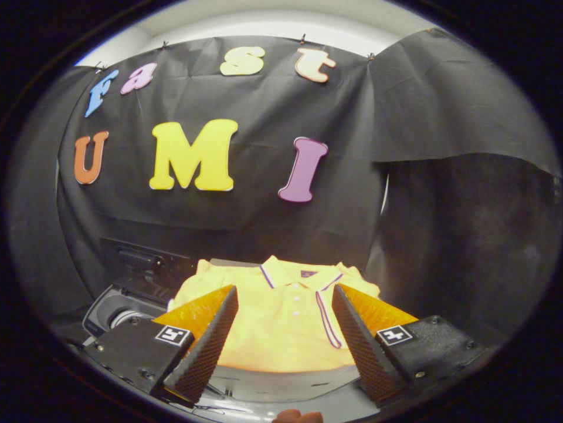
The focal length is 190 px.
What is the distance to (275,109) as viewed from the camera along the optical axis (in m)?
0.642

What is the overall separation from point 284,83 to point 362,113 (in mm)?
371

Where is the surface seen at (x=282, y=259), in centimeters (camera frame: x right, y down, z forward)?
(0.3, 23.8, 80.0)

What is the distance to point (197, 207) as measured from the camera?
710mm

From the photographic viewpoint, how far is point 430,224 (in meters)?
0.453

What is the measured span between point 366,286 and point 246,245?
0.550 metres

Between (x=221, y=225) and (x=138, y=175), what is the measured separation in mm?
477

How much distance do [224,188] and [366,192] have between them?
57.0 cm

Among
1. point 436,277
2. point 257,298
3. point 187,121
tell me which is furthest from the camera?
point 187,121

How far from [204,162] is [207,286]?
1.794 ft

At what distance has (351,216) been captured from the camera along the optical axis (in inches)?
29.55

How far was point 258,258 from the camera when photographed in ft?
2.587

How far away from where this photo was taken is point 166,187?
668 mm

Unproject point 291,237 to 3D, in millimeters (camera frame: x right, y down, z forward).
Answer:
(43, 125, 784)

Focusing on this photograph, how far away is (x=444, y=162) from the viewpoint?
0.379m

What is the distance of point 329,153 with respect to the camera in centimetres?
71.3

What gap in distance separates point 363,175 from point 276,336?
0.711 metres

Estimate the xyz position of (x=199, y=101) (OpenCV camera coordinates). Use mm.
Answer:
(-344, -517, 594)

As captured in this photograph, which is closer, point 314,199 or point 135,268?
point 135,268

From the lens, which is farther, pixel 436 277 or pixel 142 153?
pixel 142 153

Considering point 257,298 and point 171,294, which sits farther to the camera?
point 171,294

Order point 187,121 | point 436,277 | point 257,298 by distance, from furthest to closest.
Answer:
point 187,121 → point 436,277 → point 257,298

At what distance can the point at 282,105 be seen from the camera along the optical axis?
2.103 ft
